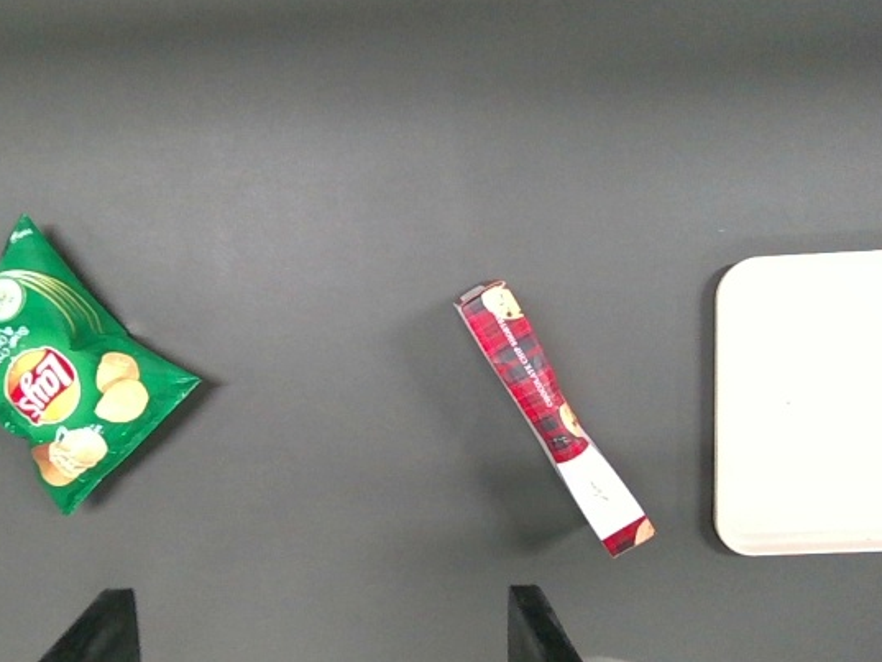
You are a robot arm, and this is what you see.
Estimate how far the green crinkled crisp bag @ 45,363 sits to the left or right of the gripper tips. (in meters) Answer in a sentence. The left/right gap between the gripper fingers and the green crinkled crisp bag @ 45,363 measures 0.242 m left.
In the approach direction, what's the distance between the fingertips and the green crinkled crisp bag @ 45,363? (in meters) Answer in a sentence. Moving straight along its axis, the tool tip reaches the level of the green crinkled crisp bag @ 45,363 after 0.353 m.
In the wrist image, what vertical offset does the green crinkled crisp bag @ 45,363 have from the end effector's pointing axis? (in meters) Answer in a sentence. Looking through the wrist camera, the vertical separation between the gripper's forward line and the green crinkled crisp bag @ 45,363 is 0.011 m up.
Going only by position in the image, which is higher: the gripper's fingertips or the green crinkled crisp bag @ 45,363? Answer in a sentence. In the image, the green crinkled crisp bag @ 45,363 appears higher than the gripper's fingertips.
